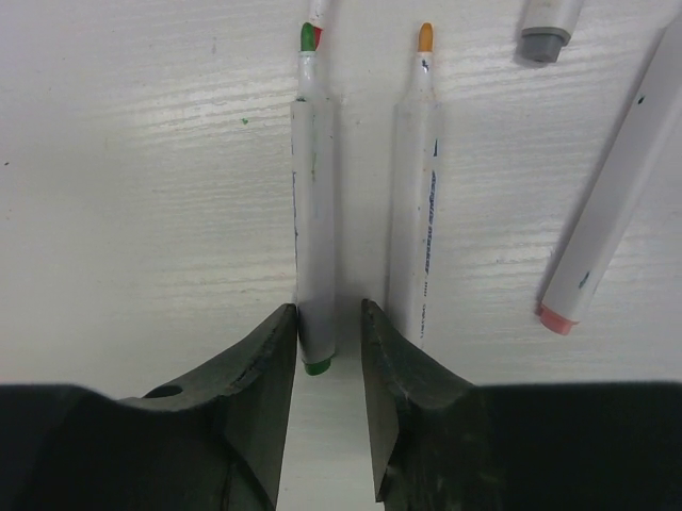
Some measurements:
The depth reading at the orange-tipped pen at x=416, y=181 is 12.9 cm.
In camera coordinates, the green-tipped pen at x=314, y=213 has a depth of 13.2 cm.
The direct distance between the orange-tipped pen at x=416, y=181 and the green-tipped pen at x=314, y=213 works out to 3.3 cm.
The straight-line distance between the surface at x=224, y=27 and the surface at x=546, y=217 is 11.4 cm.
